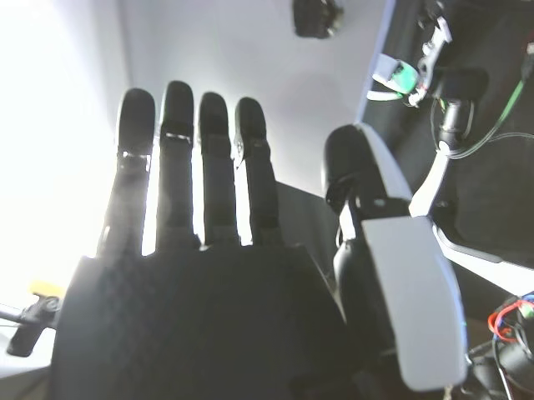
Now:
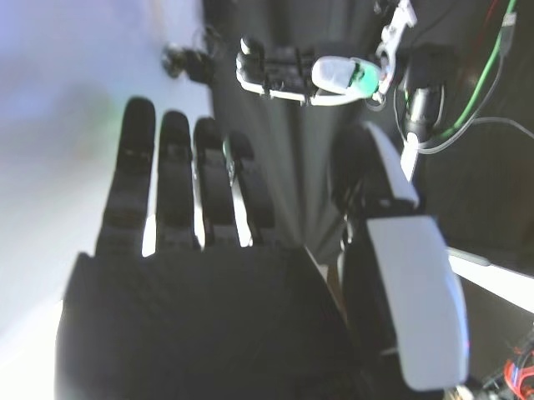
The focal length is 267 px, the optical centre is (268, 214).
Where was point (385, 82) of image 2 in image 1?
[422, 89]
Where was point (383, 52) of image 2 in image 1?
[423, 66]
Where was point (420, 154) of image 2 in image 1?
[449, 159]
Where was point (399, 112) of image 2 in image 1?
[435, 124]
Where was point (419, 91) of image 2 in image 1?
[452, 105]
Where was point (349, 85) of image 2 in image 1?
[389, 78]
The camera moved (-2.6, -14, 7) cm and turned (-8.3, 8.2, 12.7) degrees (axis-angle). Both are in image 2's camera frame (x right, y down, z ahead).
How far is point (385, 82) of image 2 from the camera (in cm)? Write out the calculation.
Match in image 1: (422, 89)
Lens distortion: too large to triangulate
Depth ≈ 35.5 cm
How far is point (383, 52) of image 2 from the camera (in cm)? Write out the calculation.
Match in image 1: (423, 66)
Lens distortion: too large to triangulate
Depth ≈ 34.2 cm
